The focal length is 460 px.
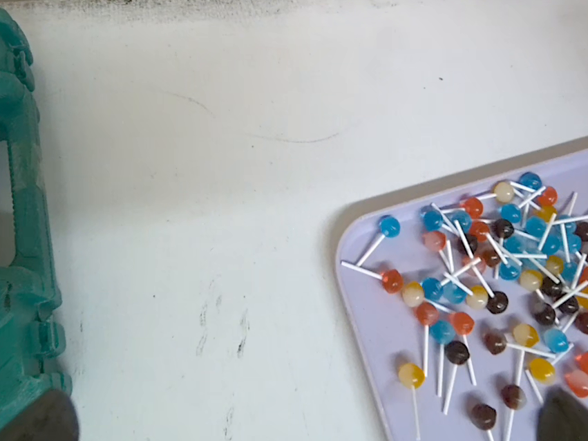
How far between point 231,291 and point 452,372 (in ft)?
0.502

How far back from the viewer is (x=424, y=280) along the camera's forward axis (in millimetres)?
330

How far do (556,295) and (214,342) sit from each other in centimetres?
24.1

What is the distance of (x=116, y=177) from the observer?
326 mm

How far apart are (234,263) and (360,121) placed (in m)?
0.146

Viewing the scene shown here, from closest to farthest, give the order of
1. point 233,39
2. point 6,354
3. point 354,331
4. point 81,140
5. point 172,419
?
point 6,354, point 172,419, point 354,331, point 81,140, point 233,39

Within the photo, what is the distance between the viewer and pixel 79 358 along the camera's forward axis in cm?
29.2

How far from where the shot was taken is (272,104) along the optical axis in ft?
1.185

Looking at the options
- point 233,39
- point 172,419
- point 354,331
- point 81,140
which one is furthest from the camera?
point 233,39

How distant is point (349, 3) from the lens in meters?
0.402

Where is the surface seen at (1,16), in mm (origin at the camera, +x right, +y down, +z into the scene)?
(-190, -125, 292)

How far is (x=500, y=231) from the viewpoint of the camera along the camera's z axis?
13.57 inches

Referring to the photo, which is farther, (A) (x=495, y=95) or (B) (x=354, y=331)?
(A) (x=495, y=95)

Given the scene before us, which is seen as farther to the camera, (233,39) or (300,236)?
(233,39)

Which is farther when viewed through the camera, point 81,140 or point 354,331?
point 81,140

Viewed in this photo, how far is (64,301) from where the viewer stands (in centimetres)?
29.9

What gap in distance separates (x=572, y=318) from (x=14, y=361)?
0.346 m

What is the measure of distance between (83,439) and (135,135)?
180 mm

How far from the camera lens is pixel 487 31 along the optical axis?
41.6 centimetres

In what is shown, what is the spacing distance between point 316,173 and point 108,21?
0.205m

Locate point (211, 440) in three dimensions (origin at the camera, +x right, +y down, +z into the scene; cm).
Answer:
(-4.7, 11.6, 28.9)

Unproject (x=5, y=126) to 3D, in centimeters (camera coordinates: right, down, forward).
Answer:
(-17.8, -5.6, 28.8)

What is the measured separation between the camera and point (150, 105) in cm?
34.6
